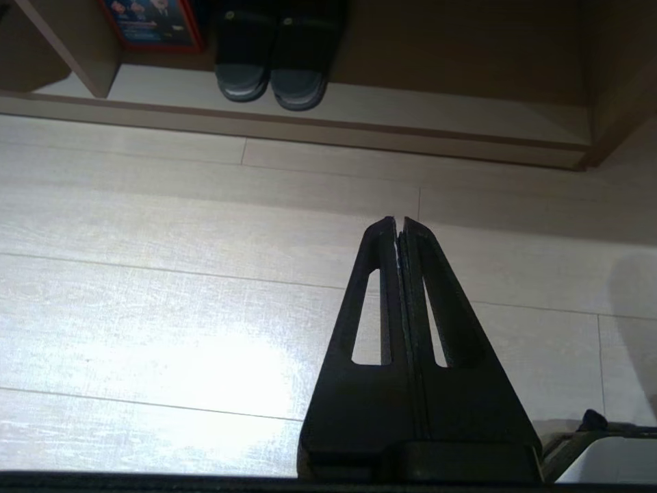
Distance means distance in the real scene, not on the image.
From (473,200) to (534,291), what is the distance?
176 millimetres

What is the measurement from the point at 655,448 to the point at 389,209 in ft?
1.522

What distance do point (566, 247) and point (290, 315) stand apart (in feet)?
1.493

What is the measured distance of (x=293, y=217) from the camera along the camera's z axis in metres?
0.733

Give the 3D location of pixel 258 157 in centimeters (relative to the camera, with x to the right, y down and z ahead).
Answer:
(-11.8, -15.2, 77.2)

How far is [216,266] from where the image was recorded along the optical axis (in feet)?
2.332

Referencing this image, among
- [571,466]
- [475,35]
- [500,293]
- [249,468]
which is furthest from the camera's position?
[475,35]

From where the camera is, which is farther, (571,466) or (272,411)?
(272,411)

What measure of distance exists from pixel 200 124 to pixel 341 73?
0.251 m

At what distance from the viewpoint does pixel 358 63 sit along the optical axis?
73.9 cm

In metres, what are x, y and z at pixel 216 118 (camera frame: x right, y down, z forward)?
(-0.181, -0.209, 0.741)

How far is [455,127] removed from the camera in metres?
0.691

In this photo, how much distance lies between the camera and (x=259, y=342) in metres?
0.667

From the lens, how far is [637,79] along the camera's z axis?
571 millimetres

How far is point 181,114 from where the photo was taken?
741 mm

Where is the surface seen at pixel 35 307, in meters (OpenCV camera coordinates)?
(-0.445, 0.093, 0.702)

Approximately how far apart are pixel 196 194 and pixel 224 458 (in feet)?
1.345

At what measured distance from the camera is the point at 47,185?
0.771 m

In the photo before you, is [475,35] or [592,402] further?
[475,35]

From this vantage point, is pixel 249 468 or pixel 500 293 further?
pixel 500 293

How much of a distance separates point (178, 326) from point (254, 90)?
1.249 ft

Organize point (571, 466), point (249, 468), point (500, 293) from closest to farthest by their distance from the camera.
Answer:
point (571, 466) < point (249, 468) < point (500, 293)

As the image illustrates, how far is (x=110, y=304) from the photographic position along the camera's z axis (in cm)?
69.8
